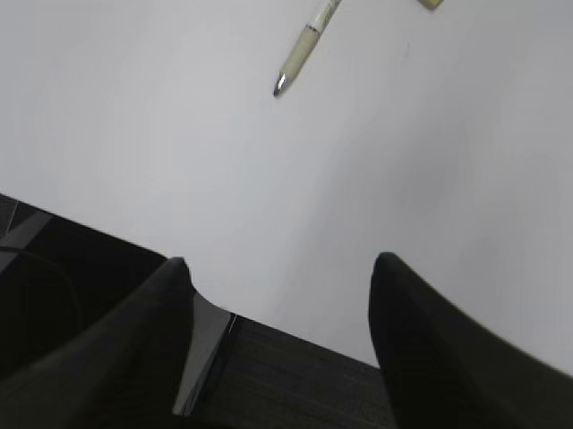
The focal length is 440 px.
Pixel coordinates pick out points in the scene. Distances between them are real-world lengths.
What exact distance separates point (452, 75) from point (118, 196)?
0.26 m

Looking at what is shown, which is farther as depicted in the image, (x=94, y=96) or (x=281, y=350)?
(x=281, y=350)

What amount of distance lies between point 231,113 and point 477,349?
269 mm

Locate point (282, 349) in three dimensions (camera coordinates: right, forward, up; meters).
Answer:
(-0.015, 1.176, -0.405)

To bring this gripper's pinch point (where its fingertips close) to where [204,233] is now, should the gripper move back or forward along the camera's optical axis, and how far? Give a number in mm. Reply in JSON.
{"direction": "forward", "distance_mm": 211}

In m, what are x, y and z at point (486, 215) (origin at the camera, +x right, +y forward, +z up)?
(0.149, 0.332, -0.014)

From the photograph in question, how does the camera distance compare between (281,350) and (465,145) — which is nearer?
(465,145)

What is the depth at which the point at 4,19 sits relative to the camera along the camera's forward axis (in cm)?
30.8

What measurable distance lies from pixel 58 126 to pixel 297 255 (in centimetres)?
19.8

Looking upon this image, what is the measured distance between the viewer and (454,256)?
33.7cm

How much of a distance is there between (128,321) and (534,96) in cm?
32.9

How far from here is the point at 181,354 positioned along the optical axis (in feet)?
0.35

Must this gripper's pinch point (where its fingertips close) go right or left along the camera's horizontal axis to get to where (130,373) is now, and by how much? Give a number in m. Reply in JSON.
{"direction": "left", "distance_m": 0.026}

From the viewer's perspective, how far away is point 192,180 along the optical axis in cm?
32.6

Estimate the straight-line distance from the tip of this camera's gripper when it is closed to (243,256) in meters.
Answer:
0.22

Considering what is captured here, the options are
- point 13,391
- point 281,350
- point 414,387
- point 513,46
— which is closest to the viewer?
point 13,391

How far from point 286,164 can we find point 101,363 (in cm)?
26.0

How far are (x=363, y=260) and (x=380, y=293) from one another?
0.23m

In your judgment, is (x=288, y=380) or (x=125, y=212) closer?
(x=125, y=212)

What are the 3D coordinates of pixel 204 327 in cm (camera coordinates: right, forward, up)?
(-16.3, 86.2, -25.5)

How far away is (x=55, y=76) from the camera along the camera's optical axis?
0.31 meters

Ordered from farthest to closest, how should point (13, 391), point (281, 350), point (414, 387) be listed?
point (281, 350), point (414, 387), point (13, 391)

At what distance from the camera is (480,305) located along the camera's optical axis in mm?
343

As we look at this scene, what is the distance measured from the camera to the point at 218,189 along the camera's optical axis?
0.33 metres

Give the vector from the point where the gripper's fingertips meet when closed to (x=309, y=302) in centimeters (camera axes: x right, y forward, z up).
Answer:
(1.8, 22.0, -5.6)

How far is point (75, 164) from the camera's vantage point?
32.4 cm

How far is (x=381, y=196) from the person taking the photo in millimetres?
329
